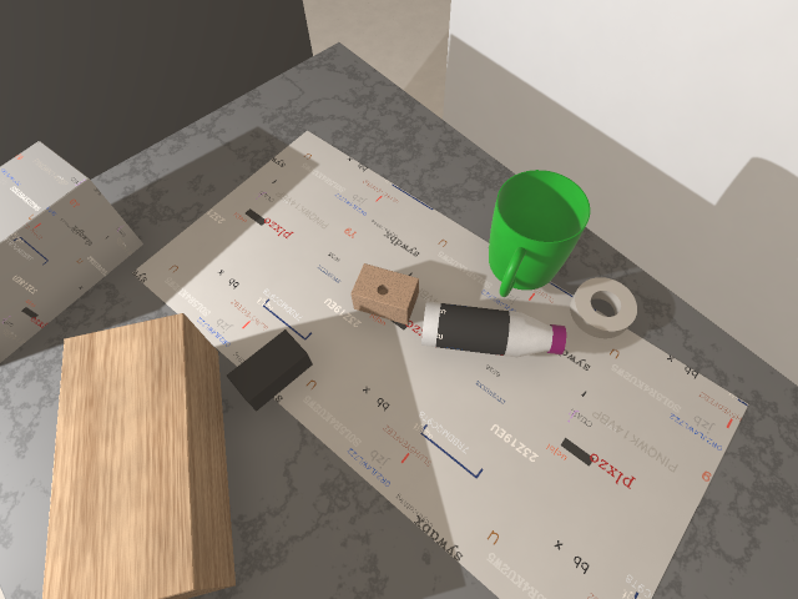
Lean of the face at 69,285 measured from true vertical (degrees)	0
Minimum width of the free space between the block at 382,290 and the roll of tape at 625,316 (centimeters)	17
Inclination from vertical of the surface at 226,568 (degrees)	0
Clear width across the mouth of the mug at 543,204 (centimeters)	9
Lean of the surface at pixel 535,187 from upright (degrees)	1
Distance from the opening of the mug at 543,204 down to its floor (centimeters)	10
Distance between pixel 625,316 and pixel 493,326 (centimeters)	15
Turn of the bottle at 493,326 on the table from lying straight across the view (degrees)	8
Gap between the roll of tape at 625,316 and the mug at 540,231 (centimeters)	3
